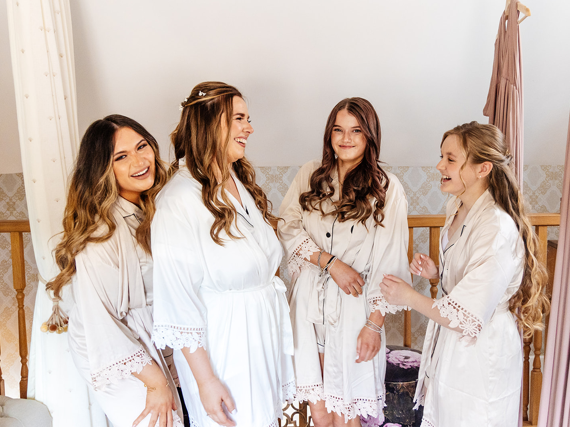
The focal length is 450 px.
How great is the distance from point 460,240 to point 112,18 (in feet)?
7.41

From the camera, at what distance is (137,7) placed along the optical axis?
2.57 meters

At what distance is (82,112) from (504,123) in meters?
2.58

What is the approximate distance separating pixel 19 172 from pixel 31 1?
210cm

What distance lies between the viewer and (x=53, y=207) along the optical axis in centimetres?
209

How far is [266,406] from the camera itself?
1631 mm

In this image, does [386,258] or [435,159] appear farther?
[435,159]

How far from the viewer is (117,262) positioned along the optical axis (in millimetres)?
1613

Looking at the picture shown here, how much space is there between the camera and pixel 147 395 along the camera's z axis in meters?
1.59

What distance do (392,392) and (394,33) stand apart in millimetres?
2047

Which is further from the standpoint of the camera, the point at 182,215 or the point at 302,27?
the point at 302,27

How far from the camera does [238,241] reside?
5.15 ft

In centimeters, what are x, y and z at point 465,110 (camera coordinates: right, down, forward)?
(128, -73, 319)

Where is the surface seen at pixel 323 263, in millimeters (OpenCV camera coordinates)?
(159, 208, 1889)

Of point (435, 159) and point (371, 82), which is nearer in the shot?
point (371, 82)

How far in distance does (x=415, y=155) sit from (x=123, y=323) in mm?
2737

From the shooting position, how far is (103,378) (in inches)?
60.4

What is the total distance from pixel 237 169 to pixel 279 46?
49.5 inches

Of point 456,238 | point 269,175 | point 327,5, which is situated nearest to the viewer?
point 456,238

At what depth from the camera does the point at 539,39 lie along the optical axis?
281 cm

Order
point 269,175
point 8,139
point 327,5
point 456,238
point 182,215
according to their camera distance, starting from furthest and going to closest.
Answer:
1. point 269,175
2. point 8,139
3. point 327,5
4. point 456,238
5. point 182,215

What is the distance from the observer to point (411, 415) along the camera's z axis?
225cm

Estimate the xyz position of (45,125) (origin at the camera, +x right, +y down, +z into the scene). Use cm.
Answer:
(-110, -40, 205)
